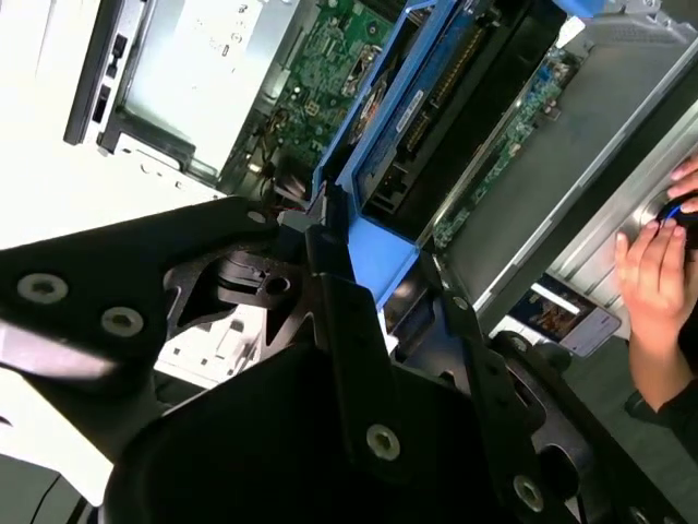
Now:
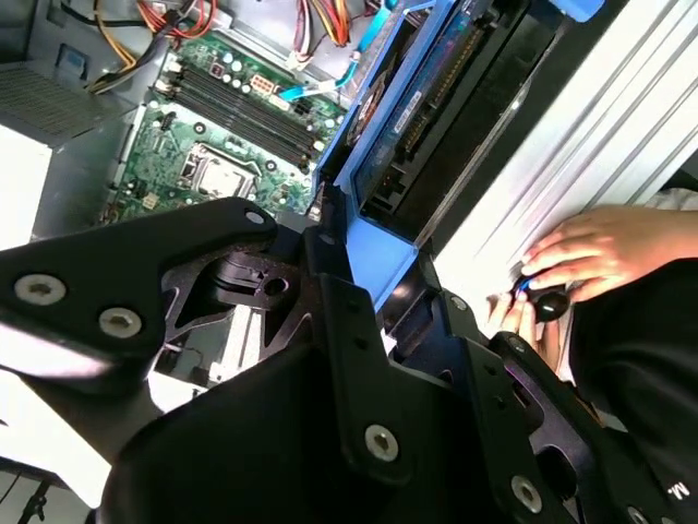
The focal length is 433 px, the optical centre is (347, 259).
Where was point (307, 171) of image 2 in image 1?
hidden
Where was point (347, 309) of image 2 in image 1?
on the gripper
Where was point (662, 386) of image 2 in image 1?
out of view
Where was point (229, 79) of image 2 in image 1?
out of view
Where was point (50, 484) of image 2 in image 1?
hidden
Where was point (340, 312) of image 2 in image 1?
on the gripper
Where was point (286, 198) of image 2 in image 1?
hidden
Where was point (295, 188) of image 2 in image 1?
hidden
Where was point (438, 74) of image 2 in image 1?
moved
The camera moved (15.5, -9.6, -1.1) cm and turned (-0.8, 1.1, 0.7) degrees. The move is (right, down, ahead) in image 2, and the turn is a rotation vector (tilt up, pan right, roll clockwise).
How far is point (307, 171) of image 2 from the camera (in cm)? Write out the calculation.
In image 1: hidden, so can't triangulate
Depth by eye: about 42.8 cm
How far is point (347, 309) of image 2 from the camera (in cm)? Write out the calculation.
In image 1: it moves with the camera, so can't triangulate
Depth by eye: about 8.8 cm
